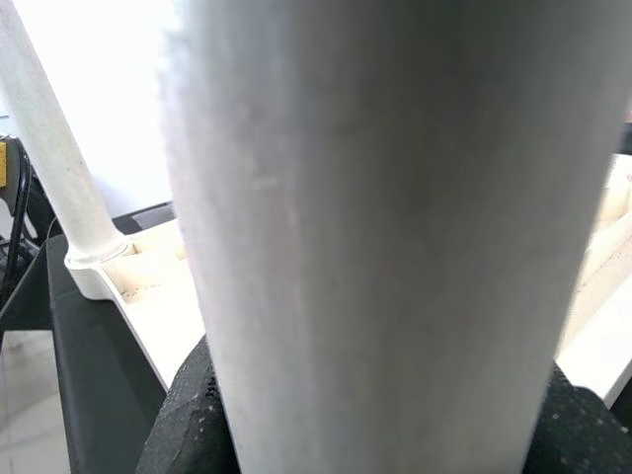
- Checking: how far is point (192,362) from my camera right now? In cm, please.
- 7.1 centimetres from the camera.
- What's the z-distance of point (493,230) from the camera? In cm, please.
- About 4.8 centimetres.
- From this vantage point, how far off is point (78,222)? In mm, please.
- Around 346 millimetres.
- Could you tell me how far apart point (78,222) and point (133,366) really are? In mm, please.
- Roughly 157 millimetres in a straight line.
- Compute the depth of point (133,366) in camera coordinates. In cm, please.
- Maybe 25.5 centimetres.
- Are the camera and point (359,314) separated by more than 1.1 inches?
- yep
